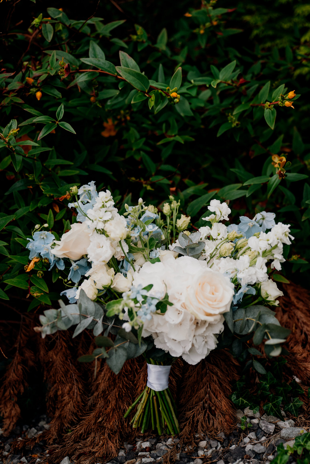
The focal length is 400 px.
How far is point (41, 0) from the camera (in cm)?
99.5
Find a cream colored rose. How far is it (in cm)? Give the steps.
Location: (209, 296)
Edge pixels: (197, 319), (222, 274)
Size in pixels = √((222 - 197)² + (319 - 274)²) = 51 px
Real size ≈ 7.3 cm
Depth = focal length × real size / size in pixels = 400 × 7.3 / 51 = 57.3 cm
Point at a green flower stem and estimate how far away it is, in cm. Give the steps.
Location: (172, 411)
Edge pixels: (165, 389), (179, 433)
Size in pixels = √((179 - 165)² + (433 - 389)²) = 46 px
Real size ≈ 8.3 cm
Depth = focal length × real size / size in pixels = 400 × 8.3 / 46 = 72.2 cm
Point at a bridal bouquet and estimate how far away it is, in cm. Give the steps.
Location: (162, 287)
Edge pixels: (28, 271), (278, 302)
Size in pixels = √((278 - 28)² + (302 - 271)²) = 252 px
Real size ≈ 39.5 cm
Depth = focal length × real size / size in pixels = 400 × 39.5 / 252 = 62.7 cm
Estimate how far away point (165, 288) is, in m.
0.60
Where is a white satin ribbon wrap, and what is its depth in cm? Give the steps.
Location: (158, 377)
Edge pixels: (157, 391), (158, 365)
Size in pixels = √((158 - 157)² + (391 - 365)²) = 26 px
Real size ≈ 4.5 cm
Depth = focal length × real size / size in pixels = 400 × 4.5 / 26 = 69.2 cm
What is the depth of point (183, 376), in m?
0.85
